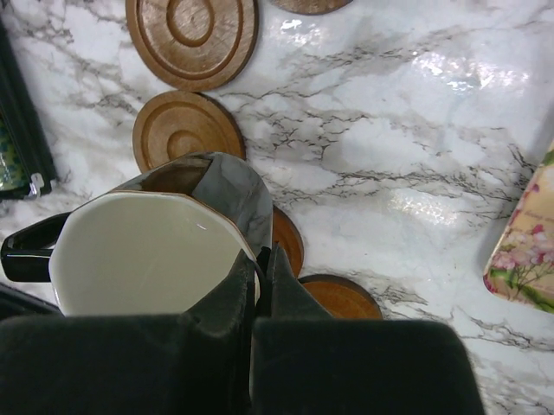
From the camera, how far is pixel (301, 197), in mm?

Roughly 307 millimetres from the viewpoint.

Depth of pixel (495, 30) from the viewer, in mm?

I'd estimate 222 millimetres.

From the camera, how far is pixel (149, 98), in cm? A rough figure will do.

Close to 31 centimetres.

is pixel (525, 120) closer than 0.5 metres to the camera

yes

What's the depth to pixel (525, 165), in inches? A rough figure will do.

Roughly 10 inches.

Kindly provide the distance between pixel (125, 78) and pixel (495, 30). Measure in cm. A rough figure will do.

Approximately 29 centimetres.

